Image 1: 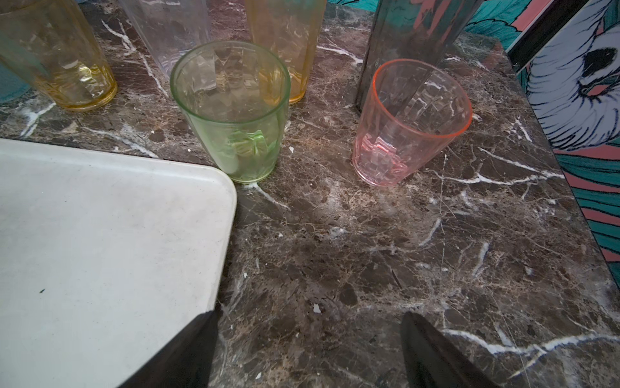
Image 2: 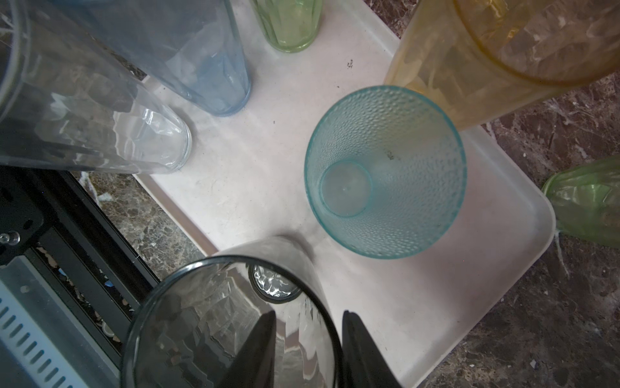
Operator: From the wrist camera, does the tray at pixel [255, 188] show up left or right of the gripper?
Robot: Left
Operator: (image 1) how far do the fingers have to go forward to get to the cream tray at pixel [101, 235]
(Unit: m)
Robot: 0.093 metres
